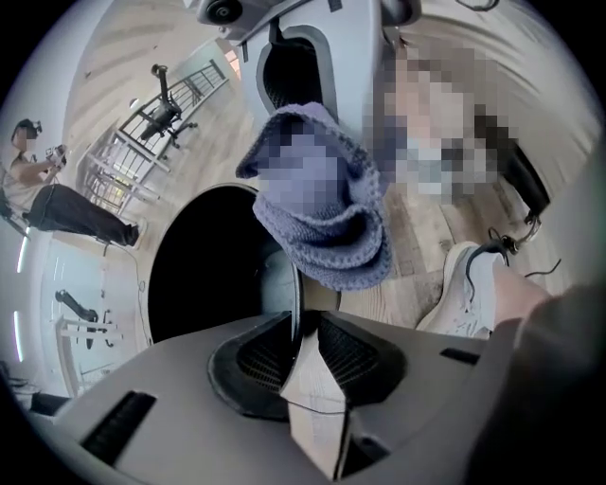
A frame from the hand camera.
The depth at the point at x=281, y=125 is six centimetres.
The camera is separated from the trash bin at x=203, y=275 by eighteen centimetres.
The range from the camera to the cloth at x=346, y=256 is eight centimetres.
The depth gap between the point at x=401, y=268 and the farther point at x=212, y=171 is thirty-seven centimetres.
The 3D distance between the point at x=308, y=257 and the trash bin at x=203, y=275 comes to nineteen centimetres.
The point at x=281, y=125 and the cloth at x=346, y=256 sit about eight centimetres from each other.
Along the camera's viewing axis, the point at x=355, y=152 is six centimetres out.
